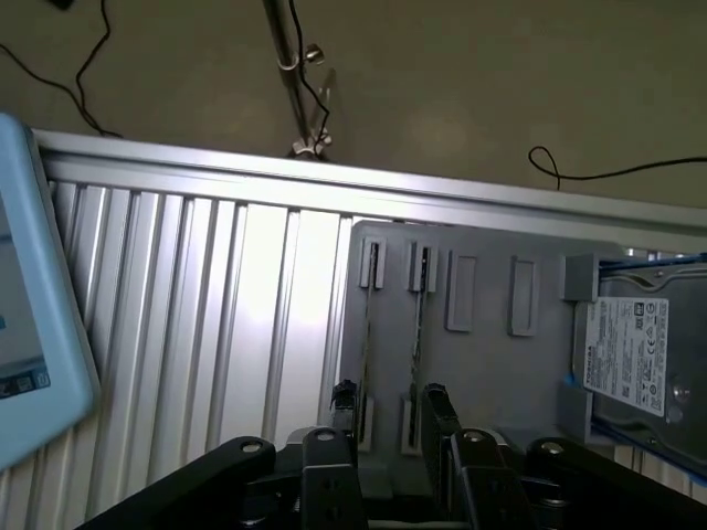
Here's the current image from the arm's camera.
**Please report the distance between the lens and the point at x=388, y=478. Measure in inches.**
11.6 in

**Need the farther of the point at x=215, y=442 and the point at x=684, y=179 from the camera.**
the point at x=684, y=179

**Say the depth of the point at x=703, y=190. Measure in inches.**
48.9 in

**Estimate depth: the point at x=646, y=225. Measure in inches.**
13.4 in

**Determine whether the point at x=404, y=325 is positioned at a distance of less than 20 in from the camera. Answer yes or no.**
yes

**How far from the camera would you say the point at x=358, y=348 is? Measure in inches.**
12.2 in

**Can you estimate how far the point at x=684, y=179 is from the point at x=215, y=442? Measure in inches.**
57.5 in

